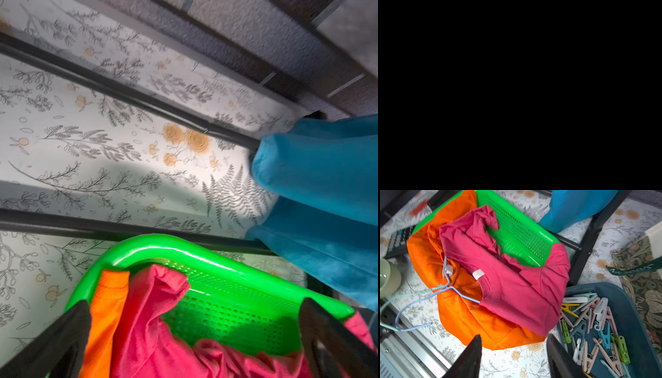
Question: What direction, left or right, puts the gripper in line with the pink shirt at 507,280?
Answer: Left

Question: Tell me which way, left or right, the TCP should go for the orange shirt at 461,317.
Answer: Left

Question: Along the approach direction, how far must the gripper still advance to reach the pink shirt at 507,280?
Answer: 6 inches

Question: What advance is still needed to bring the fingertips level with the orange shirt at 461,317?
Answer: 4 inches

